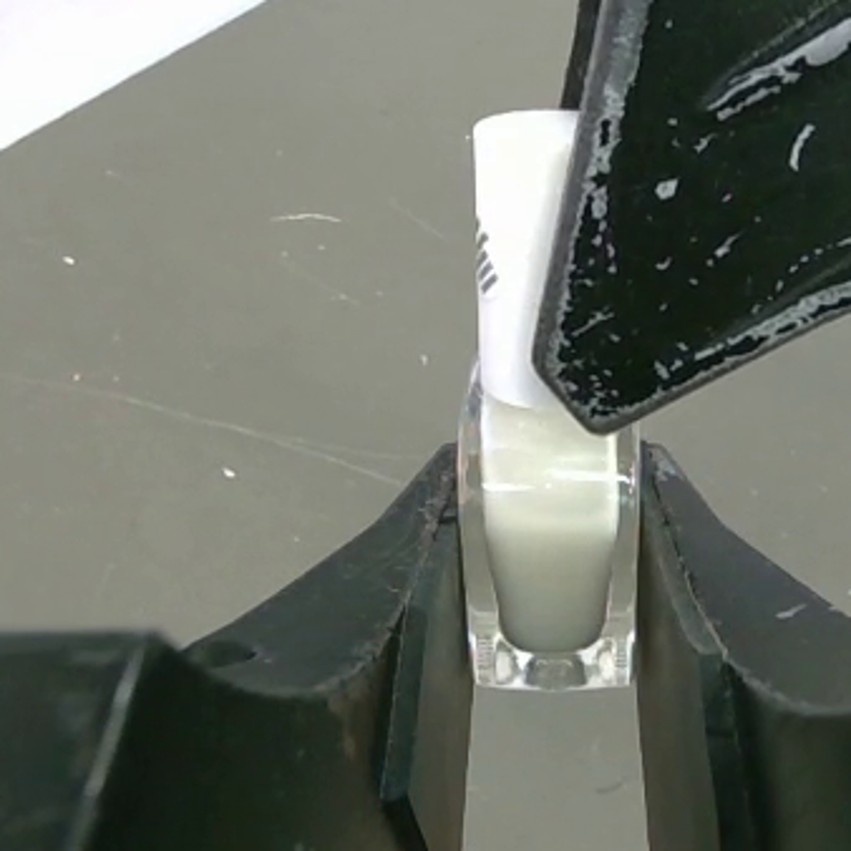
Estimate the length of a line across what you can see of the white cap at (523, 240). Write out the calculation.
Physical size ≈ 3.1 cm
Endpoints: (523, 112), (523, 404)
Size in the image = 404 - 112 = 292 px
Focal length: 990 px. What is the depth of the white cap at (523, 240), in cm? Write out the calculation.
Depth = focal length · physical size / size in the image = 990 · 3.1 / 292 = 10.5 cm
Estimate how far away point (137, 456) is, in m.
0.48
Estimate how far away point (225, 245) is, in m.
0.57
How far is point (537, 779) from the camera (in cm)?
38.3
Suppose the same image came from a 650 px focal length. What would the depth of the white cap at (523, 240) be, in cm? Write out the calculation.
Depth = focal length · physical size / size in the image = 650 · 3.1 / 292 = 6.9 cm
